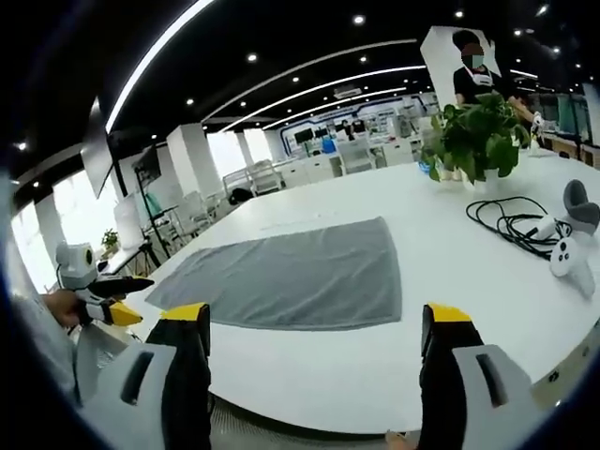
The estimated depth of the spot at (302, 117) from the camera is 578.9 cm.
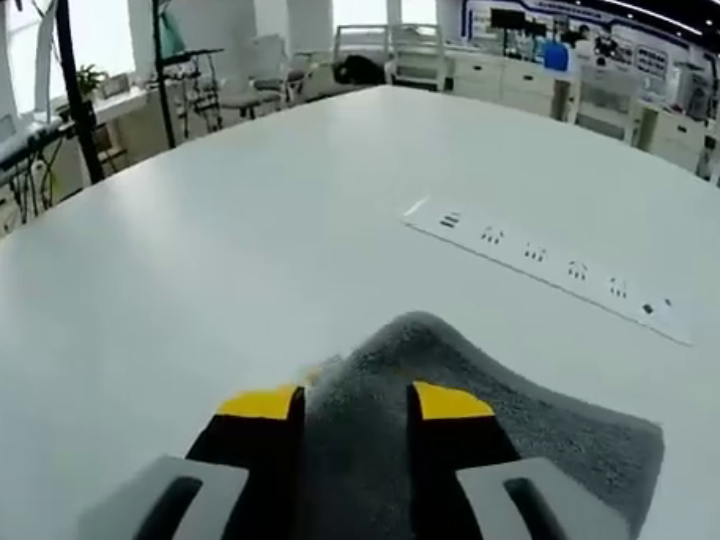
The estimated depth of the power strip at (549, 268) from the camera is 24.5 cm.
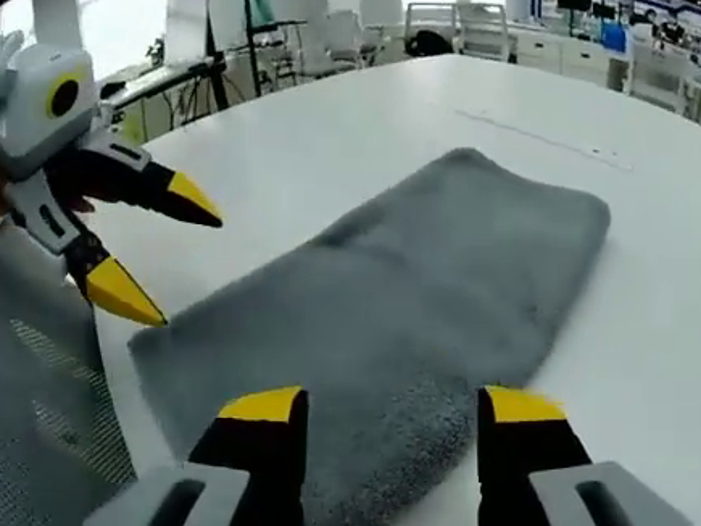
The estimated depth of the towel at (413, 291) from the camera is 22.4 cm.
